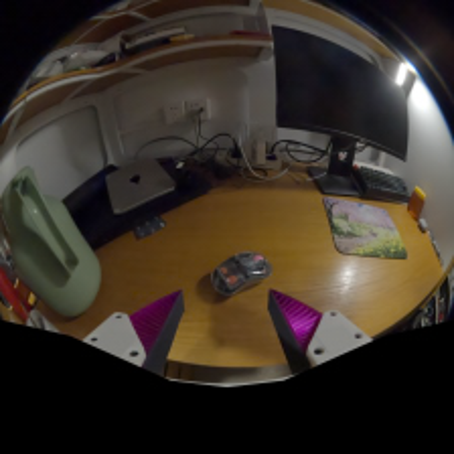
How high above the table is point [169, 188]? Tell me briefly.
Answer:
Its height is 0.044 m.
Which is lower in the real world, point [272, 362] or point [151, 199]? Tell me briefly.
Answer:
It's point [272, 362].
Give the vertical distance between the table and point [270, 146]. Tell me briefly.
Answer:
Its height is 0.077 m.
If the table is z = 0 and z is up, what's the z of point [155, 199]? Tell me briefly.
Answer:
It's 0.036 m up.
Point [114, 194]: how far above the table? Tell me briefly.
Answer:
Its height is 0.057 m.
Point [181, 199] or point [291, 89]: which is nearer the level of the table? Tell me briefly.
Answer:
Point [181, 199] is lower.
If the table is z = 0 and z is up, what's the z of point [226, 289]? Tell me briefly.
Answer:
Its height is 0.016 m.
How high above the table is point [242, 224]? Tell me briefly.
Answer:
It's 0.000 m up.
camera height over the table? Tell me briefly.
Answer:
The camera is at 0.259 m.
